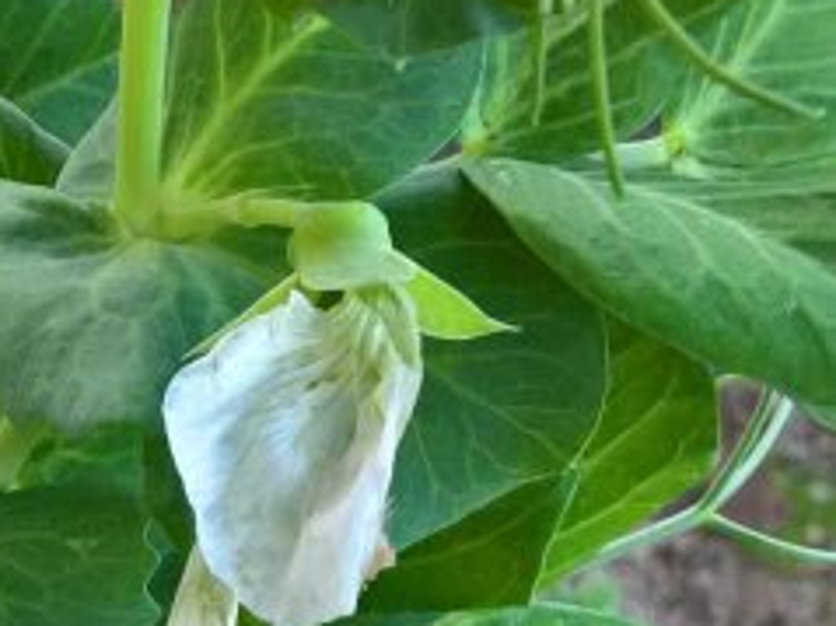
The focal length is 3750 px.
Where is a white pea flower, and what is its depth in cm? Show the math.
Pixel: (299, 449)
Edges: (264, 620), (348, 292)
Size in the image = √((348 - 264)² + (620 - 292)²) = 339 px
Physical size ≈ 2.8 cm
Distance = focal length · physical size / size in the image = 3750 · 2.8 / 339 = 31.0 cm
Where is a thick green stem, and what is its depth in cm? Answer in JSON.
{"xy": [145, 75], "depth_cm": 33.7}
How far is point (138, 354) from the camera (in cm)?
32.4
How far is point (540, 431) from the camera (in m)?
0.340
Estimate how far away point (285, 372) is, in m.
0.308
